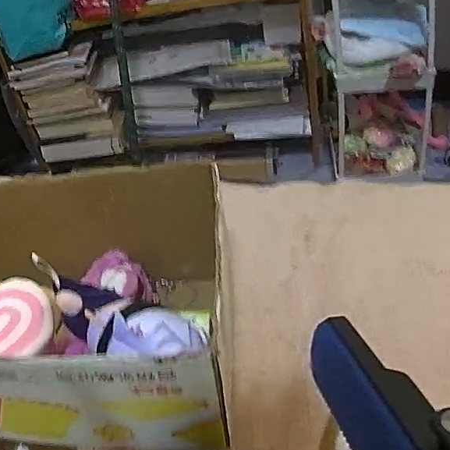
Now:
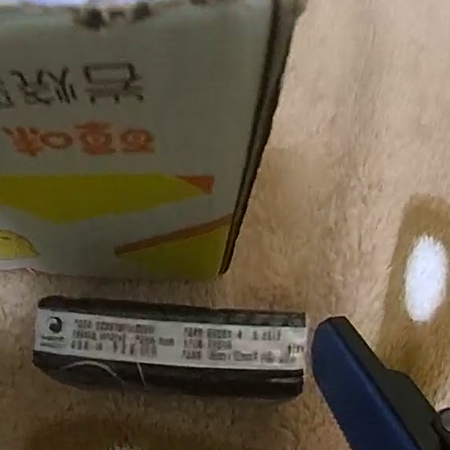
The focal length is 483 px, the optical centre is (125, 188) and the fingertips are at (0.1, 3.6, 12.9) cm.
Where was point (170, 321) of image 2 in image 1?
out of view
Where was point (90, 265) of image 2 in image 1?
[159, 441]
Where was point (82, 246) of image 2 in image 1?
[155, 432]
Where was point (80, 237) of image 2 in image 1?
[155, 428]
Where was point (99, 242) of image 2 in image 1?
[164, 430]
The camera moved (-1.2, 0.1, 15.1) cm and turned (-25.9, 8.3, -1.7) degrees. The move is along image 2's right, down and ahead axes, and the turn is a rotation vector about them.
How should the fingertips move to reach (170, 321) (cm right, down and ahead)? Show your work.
Match in image 1: out of view, so can't triangulate
Depth: about 10.6 cm
Right of the camera = (x - centre x) * depth / focal length = (170 - 125) * 10.6 / 483 = 1.0 cm
Down from the camera = (y - centre y) * depth / focal length = (321 - 188) * 10.6 / 483 = 2.9 cm
From the fingertips = (right, down, depth) - fingertips = (1.0, 2.9, 10.6) - (0.1, 3.6, 12.9) = (0.9, -0.7, -2.3) cm
Would the fingertips close on that exact spot? maybe
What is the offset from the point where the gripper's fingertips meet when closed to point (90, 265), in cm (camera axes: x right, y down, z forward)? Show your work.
Match in image 1: (159, 441)
Lens distortion: too large to triangulate
Depth: about 13.8 cm
Right of the camera = (x - centre x) * depth / focal length = (90 - 125) * 13.8 / 483 = -1.0 cm
Down from the camera = (y - centre y) * depth / focal length = (265 - 188) * 13.8 / 483 = 2.2 cm
From the fingertips = (right, down, depth) - fingertips = (-1.0, 2.2, 13.8) - (0.1, 3.6, 12.9) = (-1.1, -1.4, 0.9) cm
Would the fingertips close on that exact spot? maybe
